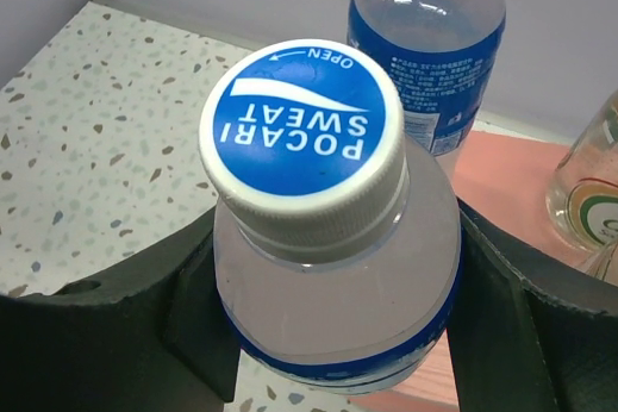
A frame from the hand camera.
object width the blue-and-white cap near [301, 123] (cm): 2.7
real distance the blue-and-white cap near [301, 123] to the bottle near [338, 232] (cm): 1.7
